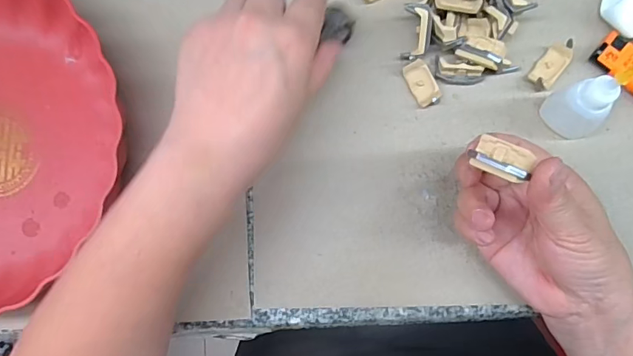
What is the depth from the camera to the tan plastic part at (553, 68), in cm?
30.8
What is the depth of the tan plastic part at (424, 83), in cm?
31.7
